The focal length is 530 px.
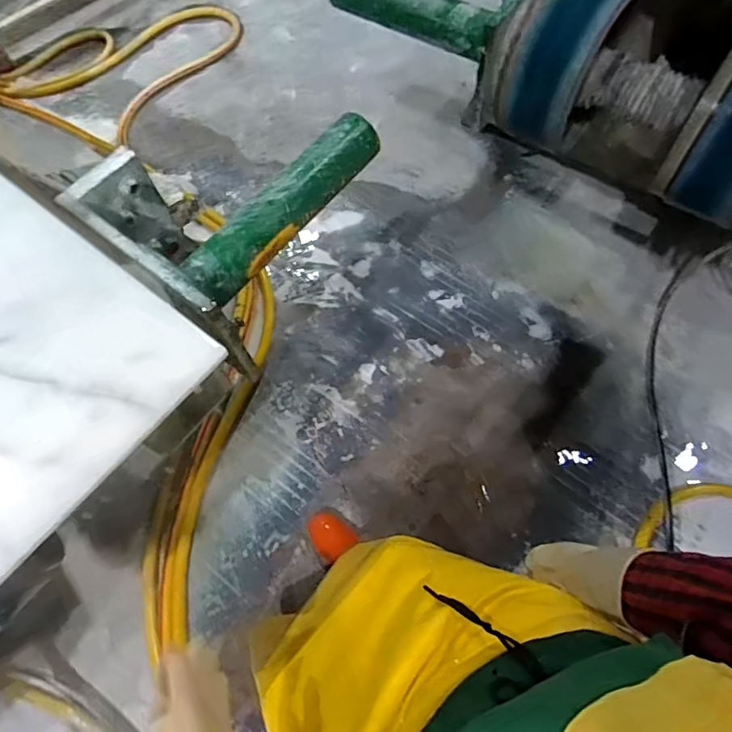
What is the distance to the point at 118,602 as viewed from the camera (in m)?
1.18

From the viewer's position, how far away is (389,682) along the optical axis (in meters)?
0.55

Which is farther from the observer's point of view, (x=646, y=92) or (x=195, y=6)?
(x=195, y=6)

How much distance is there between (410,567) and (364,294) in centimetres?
97.5

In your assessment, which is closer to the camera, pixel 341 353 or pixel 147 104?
pixel 341 353

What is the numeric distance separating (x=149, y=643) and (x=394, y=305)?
101.0 cm

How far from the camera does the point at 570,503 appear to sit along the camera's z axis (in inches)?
49.07

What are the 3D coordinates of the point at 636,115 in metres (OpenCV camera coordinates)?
(0.473, -0.439, 0.936)

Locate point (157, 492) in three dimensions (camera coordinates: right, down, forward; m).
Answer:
(-0.484, 0.294, 1.244)

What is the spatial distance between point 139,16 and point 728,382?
2.56m

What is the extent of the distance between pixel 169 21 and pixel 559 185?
166.0cm

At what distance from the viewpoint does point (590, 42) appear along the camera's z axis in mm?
849

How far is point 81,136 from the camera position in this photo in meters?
1.86

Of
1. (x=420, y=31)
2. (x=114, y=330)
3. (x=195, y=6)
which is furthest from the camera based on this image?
(x=195, y=6)

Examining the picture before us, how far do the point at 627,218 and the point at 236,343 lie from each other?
1.29 meters

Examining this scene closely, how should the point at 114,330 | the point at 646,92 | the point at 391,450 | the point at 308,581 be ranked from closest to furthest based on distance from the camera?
the point at 114,330
the point at 646,92
the point at 308,581
the point at 391,450

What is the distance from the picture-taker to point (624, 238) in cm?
150.8

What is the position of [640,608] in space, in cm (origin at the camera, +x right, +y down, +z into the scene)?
(23.4, 20.7, 45.6)

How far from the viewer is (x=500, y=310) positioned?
147.8 cm

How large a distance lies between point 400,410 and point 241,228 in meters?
0.72

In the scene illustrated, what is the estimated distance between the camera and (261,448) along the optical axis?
1.31 meters

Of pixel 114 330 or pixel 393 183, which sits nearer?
pixel 114 330

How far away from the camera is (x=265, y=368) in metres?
1.42
